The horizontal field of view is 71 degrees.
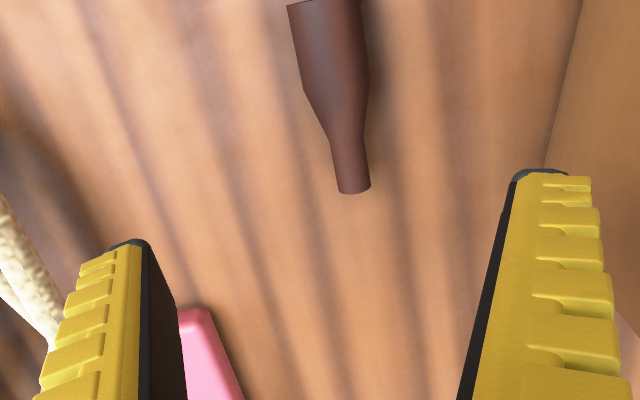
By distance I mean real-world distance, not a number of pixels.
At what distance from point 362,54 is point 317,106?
28mm

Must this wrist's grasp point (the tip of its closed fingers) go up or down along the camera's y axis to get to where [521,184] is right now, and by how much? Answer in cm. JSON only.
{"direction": "up", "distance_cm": 1.8}

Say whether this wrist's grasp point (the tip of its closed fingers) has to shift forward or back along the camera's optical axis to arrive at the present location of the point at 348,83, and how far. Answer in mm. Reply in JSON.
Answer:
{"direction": "forward", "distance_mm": 44}

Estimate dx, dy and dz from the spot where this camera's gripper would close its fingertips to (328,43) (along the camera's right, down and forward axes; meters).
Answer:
(0.001, -0.075, 0.037)

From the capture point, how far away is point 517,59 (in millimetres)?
203

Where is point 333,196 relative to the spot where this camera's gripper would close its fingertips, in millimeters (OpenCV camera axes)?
(5, -16, 98)

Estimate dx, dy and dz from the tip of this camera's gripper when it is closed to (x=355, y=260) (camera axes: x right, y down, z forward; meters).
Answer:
(0.017, 0.020, 0.114)

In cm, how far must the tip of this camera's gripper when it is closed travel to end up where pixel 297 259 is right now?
11.8

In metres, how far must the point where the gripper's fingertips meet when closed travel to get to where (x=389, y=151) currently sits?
0.099

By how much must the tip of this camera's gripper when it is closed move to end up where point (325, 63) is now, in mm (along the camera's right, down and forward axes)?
(0, -69, 40)

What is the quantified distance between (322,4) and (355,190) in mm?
82

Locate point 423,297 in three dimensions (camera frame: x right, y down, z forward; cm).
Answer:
(6.0, 5.7, 26.2)

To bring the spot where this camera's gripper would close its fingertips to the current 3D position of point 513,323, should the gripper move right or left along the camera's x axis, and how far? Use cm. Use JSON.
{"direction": "right", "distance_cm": 2.9}

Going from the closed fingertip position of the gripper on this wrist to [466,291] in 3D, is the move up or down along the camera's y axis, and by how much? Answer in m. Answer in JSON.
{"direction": "down", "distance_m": 0.038}

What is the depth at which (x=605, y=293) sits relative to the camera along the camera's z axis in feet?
0.247

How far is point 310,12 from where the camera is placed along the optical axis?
173 mm

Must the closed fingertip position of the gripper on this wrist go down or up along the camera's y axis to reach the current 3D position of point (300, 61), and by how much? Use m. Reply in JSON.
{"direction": "up", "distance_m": 0.072}

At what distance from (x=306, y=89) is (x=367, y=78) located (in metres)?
0.026

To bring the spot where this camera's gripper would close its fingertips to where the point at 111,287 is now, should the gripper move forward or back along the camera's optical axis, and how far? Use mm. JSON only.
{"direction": "back", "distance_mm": 25}

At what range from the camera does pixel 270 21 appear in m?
0.202
